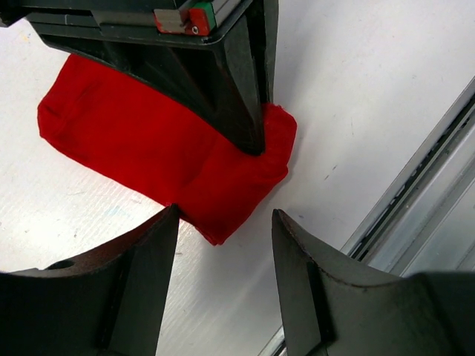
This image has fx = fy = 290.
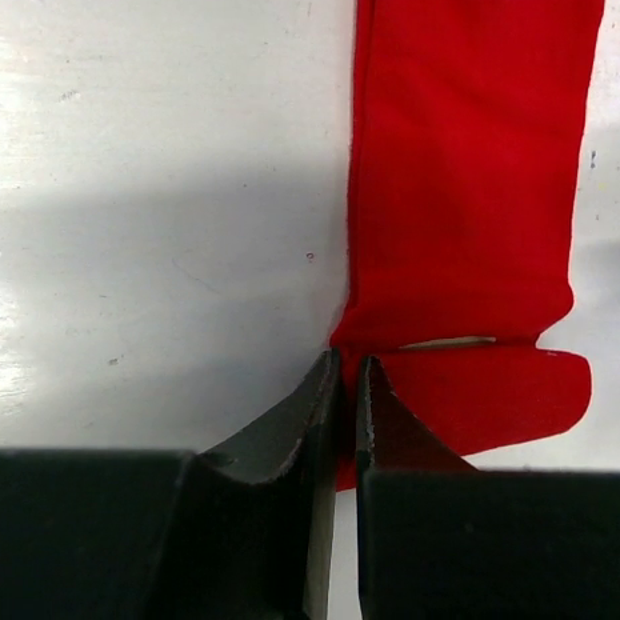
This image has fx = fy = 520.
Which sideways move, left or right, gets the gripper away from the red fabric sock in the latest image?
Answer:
left
